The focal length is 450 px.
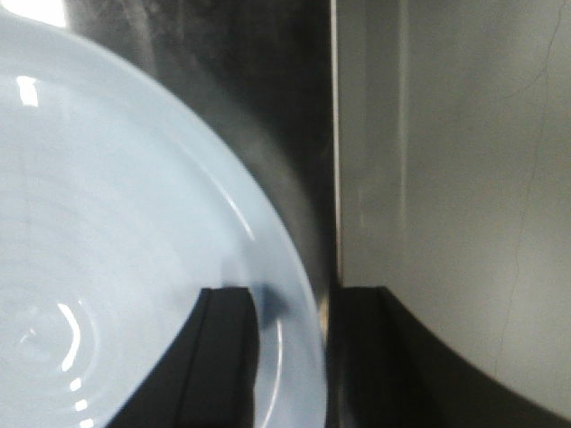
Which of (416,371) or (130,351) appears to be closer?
(416,371)

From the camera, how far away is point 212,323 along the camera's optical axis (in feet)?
0.31

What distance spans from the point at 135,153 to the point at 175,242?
25mm

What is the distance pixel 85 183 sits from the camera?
0.12m

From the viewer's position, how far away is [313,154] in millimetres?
105

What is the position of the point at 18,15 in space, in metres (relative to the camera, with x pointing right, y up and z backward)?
(-0.064, 0.048, -0.107)

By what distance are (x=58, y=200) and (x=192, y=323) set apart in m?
0.06

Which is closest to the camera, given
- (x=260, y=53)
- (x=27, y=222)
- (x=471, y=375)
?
(x=471, y=375)

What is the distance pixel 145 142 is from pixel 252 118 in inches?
1.12

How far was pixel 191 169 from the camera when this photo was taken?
0.11 metres

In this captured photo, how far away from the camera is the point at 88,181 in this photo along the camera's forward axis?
0.12 metres

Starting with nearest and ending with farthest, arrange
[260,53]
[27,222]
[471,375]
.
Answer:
[471,375]
[260,53]
[27,222]

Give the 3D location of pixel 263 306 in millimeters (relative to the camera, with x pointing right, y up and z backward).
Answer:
(-6, -24, -116)

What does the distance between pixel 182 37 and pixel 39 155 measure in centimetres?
4.9

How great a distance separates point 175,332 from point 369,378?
0.06 m

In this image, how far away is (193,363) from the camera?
0.269 feet

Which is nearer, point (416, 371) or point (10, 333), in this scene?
point (416, 371)

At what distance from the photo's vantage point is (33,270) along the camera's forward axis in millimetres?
145

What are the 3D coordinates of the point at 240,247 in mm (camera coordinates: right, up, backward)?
(-11, -9, -113)

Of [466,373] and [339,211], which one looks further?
[339,211]

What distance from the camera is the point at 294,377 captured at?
12.1 cm

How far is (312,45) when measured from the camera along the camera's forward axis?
101 mm

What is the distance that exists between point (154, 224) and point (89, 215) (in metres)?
0.02
